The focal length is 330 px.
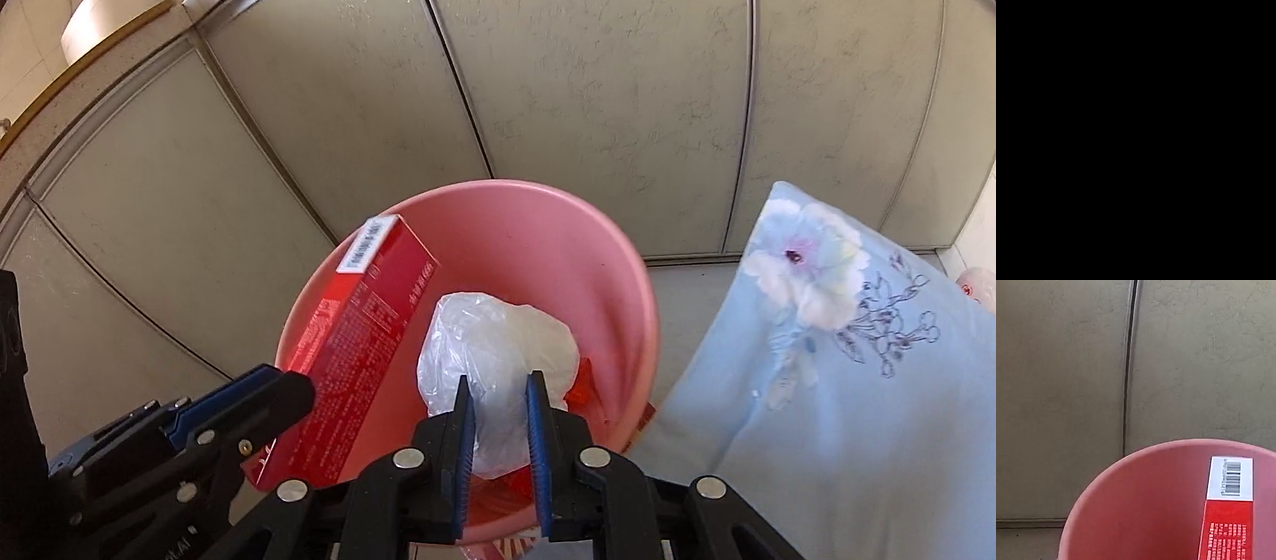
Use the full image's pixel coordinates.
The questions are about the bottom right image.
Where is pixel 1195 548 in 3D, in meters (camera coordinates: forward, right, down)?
(0.310, 0.058, 0.128)

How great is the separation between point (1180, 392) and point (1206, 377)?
0.166ft

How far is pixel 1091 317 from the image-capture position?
480mm

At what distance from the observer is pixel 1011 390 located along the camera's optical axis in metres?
0.540

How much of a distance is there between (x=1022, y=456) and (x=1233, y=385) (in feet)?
1.334

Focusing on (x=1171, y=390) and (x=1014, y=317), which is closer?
(x=1014, y=317)

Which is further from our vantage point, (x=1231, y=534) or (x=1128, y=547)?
(x=1128, y=547)

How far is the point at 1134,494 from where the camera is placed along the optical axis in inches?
9.97

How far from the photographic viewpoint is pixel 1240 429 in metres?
0.586

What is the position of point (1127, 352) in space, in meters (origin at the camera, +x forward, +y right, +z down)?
(0.512, -0.016, -0.105)

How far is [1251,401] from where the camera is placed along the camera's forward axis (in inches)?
21.80

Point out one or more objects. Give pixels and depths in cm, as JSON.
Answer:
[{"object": "pink bucket", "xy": [1113, 529], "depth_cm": 23.8}]

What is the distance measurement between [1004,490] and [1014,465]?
7.8 cm

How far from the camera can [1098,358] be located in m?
0.517

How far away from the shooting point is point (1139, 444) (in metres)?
0.608

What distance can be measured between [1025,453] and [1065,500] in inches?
5.73

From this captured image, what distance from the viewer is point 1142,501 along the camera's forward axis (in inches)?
10.30

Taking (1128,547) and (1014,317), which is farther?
(1014,317)
